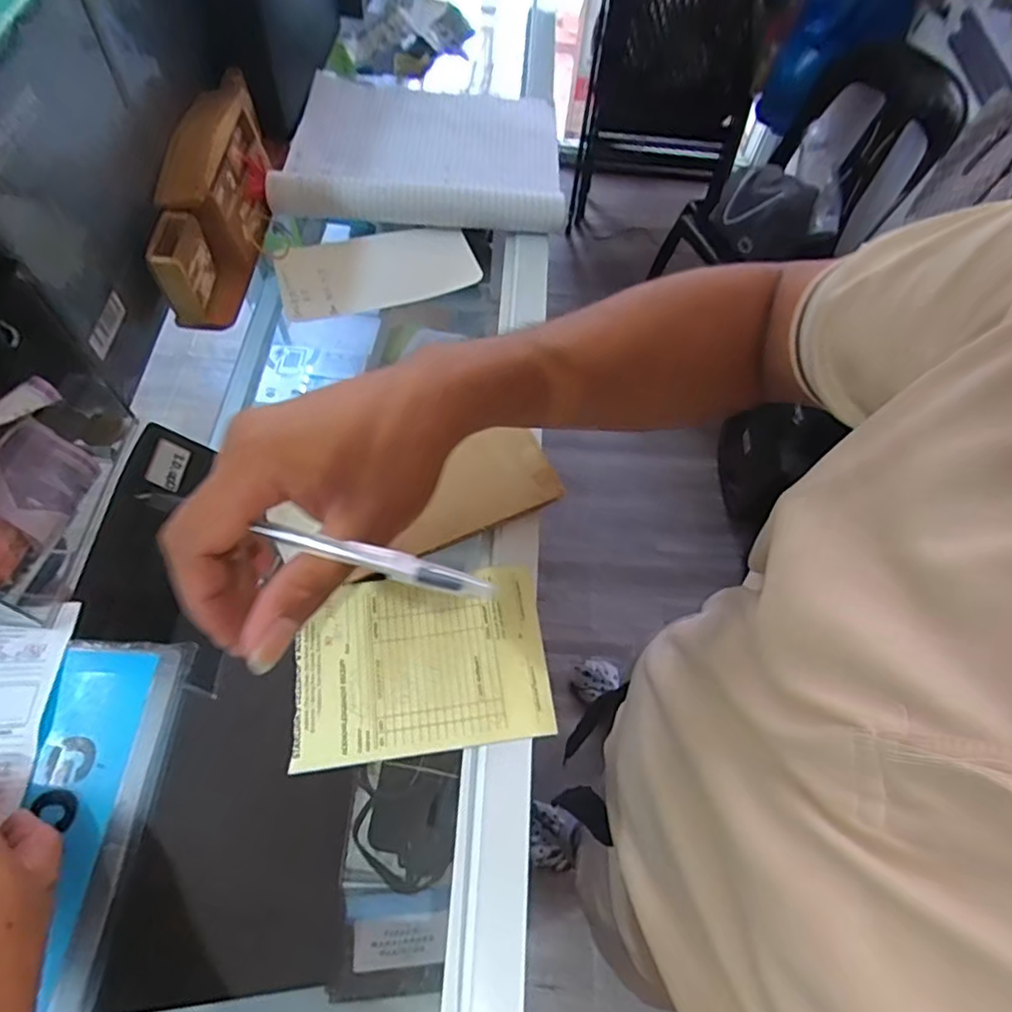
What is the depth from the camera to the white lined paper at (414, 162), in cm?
56.6
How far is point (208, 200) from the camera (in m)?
0.46
